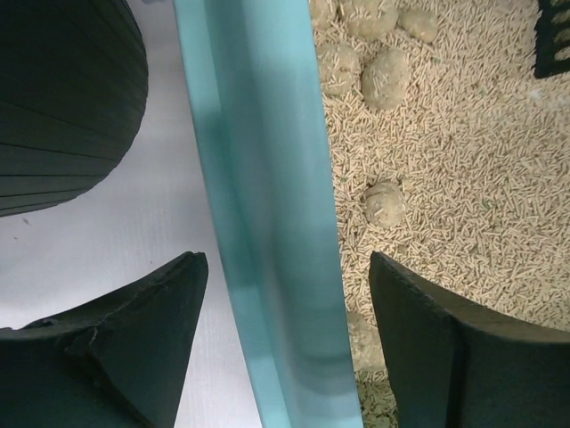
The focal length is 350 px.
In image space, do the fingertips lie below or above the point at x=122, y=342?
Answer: above
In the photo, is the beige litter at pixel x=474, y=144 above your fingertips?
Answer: yes
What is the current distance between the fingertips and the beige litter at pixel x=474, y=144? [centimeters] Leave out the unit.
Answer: 17.5
